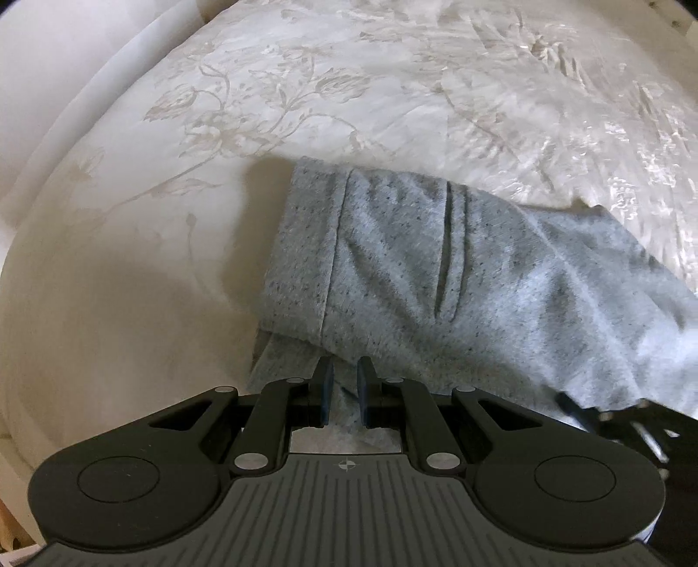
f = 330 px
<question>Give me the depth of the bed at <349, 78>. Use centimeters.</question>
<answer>29.5 cm</answer>
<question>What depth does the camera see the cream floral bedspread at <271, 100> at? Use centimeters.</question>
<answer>27.9 cm</answer>
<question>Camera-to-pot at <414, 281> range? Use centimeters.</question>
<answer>No pot visible</answer>
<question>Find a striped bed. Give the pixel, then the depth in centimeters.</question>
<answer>No striped bed in this image</answer>
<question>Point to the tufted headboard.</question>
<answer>Not in the image</answer>
